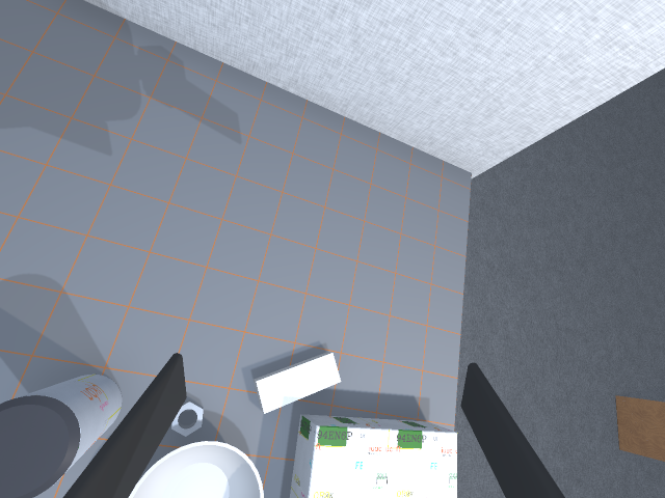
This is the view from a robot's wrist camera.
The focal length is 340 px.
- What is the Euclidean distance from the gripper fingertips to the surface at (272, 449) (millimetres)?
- About 283mm from the surface at (272, 449).
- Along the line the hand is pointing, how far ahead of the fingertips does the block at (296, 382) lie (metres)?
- 0.20m along the approach axis.
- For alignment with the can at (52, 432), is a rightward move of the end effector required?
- No.
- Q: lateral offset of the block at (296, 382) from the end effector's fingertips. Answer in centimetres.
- It comes to 4cm left.
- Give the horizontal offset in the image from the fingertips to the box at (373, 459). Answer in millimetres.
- About 42mm right.
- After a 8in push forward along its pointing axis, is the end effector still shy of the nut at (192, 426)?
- No.
